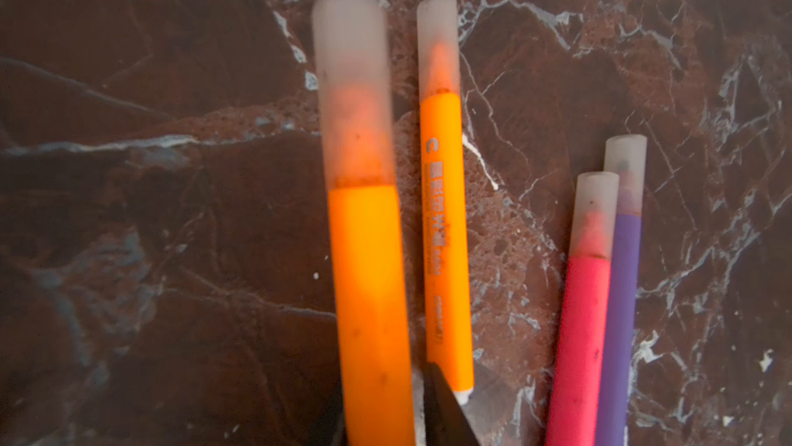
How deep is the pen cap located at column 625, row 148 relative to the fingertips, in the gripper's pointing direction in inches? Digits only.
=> 2.8
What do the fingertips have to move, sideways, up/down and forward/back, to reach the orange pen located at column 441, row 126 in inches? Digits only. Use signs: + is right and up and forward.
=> [+0.7, +2.6, +1.7]
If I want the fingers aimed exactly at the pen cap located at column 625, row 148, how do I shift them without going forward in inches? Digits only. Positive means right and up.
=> [+4.3, +2.0]
